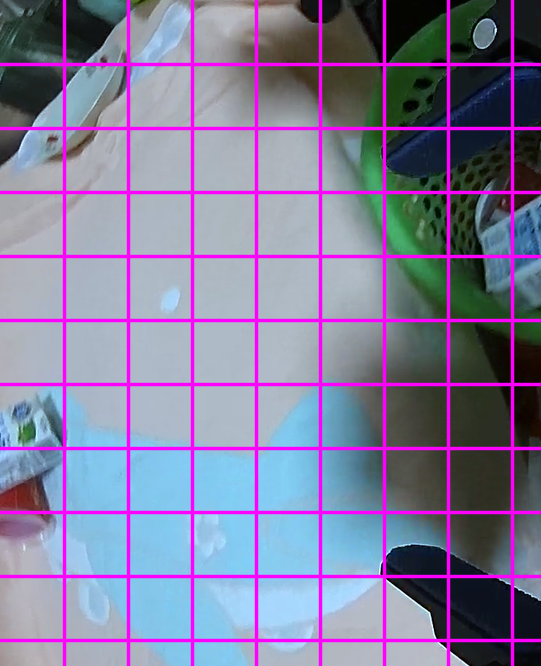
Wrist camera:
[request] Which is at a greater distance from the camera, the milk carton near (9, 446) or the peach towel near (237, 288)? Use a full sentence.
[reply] Of the pair the milk carton near (9, 446) and the peach towel near (237, 288), the one farther out is the milk carton.
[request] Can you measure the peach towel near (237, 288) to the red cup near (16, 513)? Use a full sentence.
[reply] From the peach towel near (237, 288) to the red cup near (16, 513) it is 31.0 cm.
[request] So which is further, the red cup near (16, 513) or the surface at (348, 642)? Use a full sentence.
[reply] Of the two, the red cup near (16, 513) and the surface at (348, 642), the farther is the red cup near (16, 513).
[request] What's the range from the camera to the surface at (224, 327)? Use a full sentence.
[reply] The distance from the camera to the surface at (224, 327) is 30.4 cm.
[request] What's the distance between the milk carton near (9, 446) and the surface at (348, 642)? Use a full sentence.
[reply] The real-world distance between the milk carton near (9, 446) and the surface at (348, 642) is approximately 33.6 cm.
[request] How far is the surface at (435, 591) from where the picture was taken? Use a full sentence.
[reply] The depth of the surface at (435, 591) is 8.3 cm.
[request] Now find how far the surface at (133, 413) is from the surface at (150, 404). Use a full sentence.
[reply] The vector from the surface at (150, 404) to the surface at (133, 413) has a length of 2.4 cm.
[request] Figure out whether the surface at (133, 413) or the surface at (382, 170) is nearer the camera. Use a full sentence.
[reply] In the comparison between the surface at (382, 170) and the surface at (133, 413), the closer to the camera is the surface at (382, 170).
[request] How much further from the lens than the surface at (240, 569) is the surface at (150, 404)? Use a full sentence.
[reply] From the camera, the surface at (150, 404) is more distant than the surface at (240, 569) by 8.1 cm.
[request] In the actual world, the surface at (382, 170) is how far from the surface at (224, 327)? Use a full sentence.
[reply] The 3D distance between the surface at (382, 170) and the surface at (224, 327) comes to 15.0 cm.
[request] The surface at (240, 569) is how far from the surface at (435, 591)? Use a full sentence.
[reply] Measured point to point, the surface at (435, 591) and the surface at (240, 569) are 20.2 cm apart.
